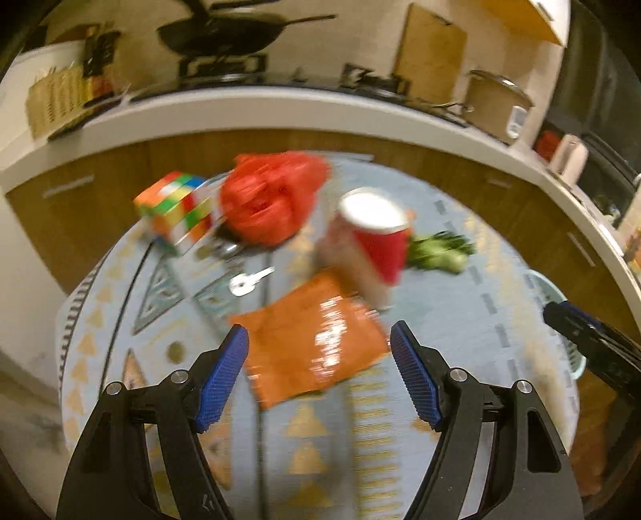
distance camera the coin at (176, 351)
I'd say 0.156 m.
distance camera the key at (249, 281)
I'd say 0.207 m.
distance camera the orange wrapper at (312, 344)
I'd say 0.163 m.
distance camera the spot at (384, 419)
I'd say 0.145 m.
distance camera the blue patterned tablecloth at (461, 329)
I'd say 0.201 m.
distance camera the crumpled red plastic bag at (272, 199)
I'd say 0.206 m.
